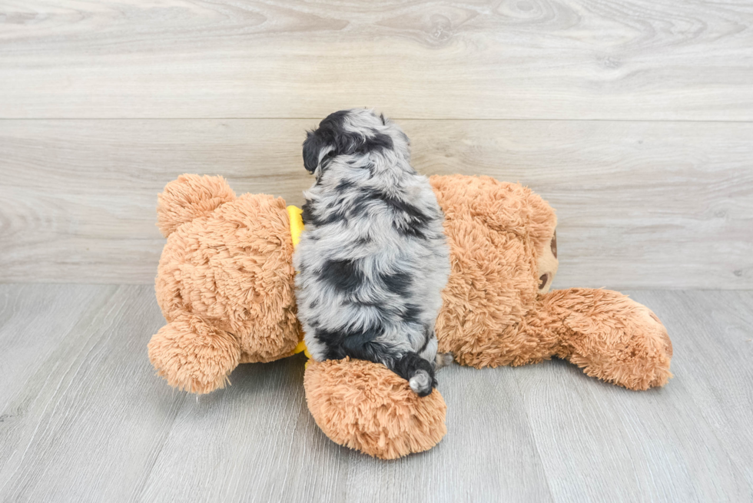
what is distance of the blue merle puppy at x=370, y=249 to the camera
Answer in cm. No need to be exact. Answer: 61 cm.
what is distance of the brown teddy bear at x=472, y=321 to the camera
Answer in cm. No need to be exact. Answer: 69 cm.
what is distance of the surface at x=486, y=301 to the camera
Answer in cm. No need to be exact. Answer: 69 cm.
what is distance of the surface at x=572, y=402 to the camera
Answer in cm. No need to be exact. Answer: 67 cm.
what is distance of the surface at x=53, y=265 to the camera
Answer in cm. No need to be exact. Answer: 88 cm.
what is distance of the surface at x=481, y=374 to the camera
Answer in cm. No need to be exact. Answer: 72 cm.
